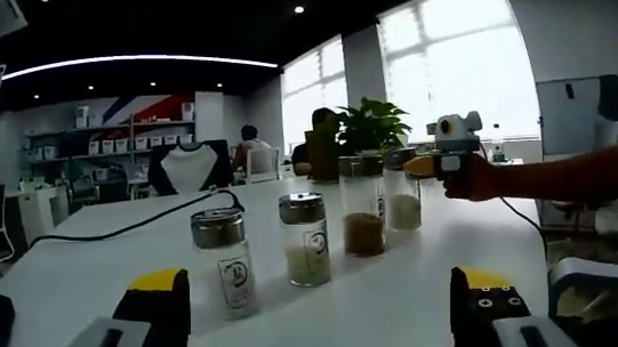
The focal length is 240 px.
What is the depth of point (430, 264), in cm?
22.8
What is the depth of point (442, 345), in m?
0.109
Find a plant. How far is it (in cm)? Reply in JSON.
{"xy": [371, 127], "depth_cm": 98.8}
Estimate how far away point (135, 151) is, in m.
3.506
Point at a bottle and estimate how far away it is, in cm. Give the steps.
Position in the image: (303, 216)
Edges: (284, 242), (327, 237)
Size in the image = √((327 − 284)² + (242 − 237)²) = 43 px
Real size ≈ 4.1 cm
Distance from the camera = focal length × real size ÷ size in the image = 240 × 4.1 ÷ 43 = 22.9 cm
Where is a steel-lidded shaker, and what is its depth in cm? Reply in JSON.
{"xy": [401, 185], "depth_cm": 32.8}
